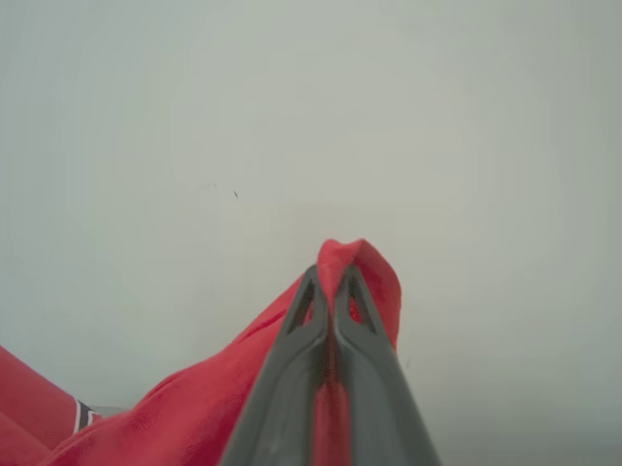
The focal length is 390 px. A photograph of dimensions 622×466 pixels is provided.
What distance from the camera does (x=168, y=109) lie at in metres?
0.522

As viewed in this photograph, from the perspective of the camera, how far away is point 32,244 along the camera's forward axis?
0.699 metres

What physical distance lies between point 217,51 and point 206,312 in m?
0.352

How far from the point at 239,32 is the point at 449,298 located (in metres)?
0.394

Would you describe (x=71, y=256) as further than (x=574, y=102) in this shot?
Yes

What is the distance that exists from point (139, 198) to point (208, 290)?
0.166 meters

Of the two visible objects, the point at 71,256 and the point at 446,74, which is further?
the point at 71,256

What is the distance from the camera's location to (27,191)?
26.40 inches

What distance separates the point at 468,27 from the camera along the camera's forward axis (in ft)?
1.195

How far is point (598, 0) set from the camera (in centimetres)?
31.6

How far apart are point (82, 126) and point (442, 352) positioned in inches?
23.17

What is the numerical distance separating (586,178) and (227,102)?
0.403 meters

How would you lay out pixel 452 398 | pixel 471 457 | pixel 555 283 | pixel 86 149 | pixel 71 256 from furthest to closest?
pixel 71 256 → pixel 86 149 → pixel 452 398 → pixel 555 283 → pixel 471 457

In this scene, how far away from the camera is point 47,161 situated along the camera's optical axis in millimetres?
634

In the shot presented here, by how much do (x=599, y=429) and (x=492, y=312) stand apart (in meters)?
0.180

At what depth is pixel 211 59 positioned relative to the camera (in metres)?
0.483

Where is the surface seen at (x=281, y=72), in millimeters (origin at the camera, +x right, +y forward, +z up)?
(-33, 450, 184)

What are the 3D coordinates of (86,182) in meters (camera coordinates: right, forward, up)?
(-0.338, 0.610, 0.076)

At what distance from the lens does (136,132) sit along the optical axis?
0.551 meters

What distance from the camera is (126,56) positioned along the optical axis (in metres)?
0.534

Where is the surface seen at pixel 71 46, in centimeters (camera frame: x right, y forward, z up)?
(-33.7, 56.7, 26.4)

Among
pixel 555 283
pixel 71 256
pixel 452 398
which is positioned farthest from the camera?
pixel 71 256

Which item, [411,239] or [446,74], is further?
[411,239]
